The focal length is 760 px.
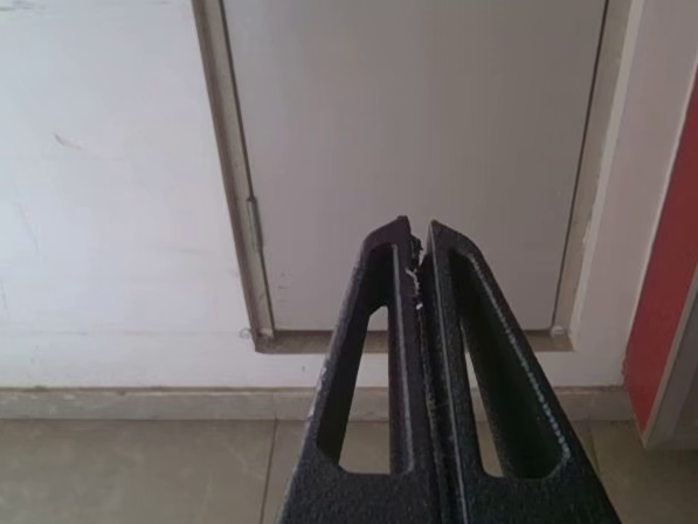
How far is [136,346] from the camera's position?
4.752ft

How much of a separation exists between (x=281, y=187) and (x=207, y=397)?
1.668 ft

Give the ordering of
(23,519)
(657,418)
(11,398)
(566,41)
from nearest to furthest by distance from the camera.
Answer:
(566,41), (657,418), (23,519), (11,398)

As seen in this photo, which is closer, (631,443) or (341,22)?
(341,22)

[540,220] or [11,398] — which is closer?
[540,220]

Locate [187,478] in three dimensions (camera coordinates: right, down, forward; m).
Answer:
(-0.298, 0.407, 1.426)

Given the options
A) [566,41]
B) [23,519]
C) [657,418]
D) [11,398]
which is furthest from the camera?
[11,398]

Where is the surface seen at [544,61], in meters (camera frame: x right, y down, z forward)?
(0.271, -0.275, 1.055)

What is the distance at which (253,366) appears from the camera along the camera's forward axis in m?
1.459

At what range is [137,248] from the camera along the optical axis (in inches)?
50.69

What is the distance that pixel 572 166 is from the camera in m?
1.161

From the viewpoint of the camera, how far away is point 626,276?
124.5 cm

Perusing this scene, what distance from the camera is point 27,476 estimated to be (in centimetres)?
146.1

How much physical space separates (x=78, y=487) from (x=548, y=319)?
0.928 m

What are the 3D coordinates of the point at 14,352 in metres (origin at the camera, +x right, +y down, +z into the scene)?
(-0.646, 0.177, 1.485)

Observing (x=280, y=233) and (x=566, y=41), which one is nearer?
(x=566, y=41)

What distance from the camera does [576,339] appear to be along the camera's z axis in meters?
1.349

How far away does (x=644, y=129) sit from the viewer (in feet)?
3.505

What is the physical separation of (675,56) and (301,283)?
69.2 cm

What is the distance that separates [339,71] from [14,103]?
0.477 metres

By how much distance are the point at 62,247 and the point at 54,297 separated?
13.0 cm

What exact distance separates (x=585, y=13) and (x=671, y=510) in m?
0.848

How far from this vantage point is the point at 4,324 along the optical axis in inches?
56.57
